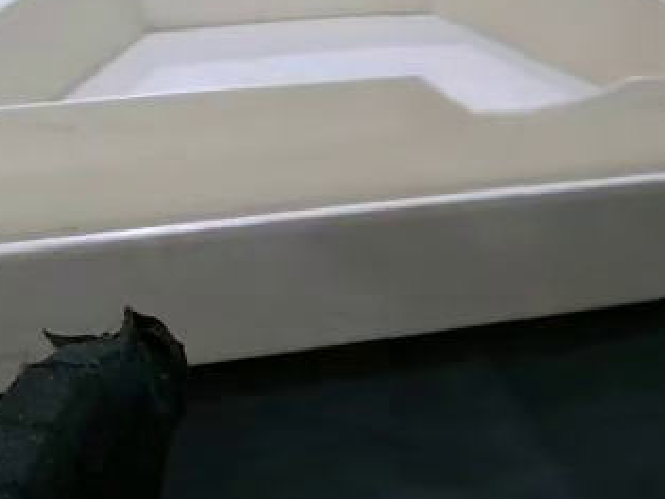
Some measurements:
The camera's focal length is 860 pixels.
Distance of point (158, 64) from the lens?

248 mm

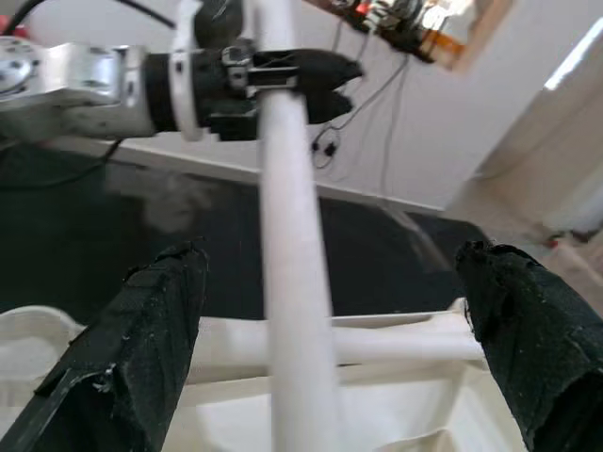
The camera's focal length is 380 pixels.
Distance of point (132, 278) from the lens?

79 mm

